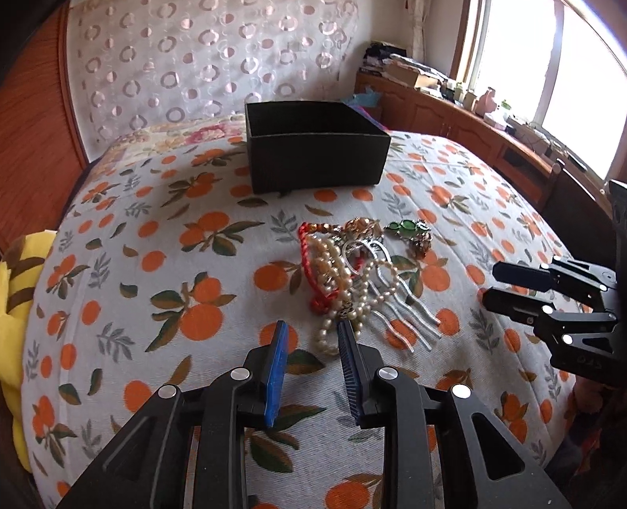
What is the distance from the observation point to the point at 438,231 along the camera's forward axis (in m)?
0.204

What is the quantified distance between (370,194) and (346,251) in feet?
0.294

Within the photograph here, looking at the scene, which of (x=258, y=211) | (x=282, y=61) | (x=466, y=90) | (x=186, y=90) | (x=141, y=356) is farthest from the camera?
(x=282, y=61)

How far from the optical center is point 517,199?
0.294 metres

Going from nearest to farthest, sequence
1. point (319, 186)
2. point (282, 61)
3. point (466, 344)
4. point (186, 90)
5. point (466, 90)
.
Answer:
point (466, 344) < point (319, 186) < point (466, 90) < point (186, 90) < point (282, 61)

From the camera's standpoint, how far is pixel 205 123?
1064mm

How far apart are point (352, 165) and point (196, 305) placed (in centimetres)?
17.6

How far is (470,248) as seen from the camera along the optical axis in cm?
19.5

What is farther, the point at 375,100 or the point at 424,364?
the point at 375,100

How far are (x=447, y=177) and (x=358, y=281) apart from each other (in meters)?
0.239

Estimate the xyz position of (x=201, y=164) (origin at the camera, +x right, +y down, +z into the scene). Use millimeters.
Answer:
(-130, -106, 249)

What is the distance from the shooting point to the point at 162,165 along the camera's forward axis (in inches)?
9.88

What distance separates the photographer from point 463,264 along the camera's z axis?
180 millimetres

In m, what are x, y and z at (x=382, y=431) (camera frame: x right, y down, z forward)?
(0.036, 0.091, 0.097)

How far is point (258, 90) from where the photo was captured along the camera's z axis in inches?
65.35

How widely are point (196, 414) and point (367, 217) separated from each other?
18.8cm

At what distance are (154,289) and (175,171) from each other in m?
0.167

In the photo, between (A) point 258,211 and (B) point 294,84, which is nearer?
(A) point 258,211

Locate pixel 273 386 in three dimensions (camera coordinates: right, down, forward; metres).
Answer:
(-0.013, 0.043, 0.071)

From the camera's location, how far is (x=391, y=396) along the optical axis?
65 mm

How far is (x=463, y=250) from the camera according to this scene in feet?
0.627

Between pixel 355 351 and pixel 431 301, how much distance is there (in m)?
0.091

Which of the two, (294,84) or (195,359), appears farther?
(294,84)
